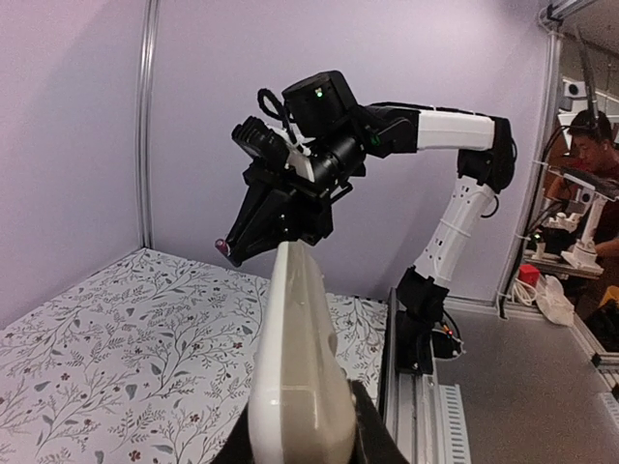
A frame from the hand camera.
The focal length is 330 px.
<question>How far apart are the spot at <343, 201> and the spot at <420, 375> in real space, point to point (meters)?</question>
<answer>approx. 0.43 meters</answer>
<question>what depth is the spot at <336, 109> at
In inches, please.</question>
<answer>approx. 14 inches</answer>
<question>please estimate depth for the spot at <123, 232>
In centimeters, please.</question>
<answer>approx. 85 centimeters</answer>
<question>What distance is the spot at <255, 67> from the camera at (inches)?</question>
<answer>approx. 29 inches</answer>
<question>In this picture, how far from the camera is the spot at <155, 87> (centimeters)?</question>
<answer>approx. 80 centimeters</answer>
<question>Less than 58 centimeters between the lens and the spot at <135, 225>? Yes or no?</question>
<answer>no</answer>
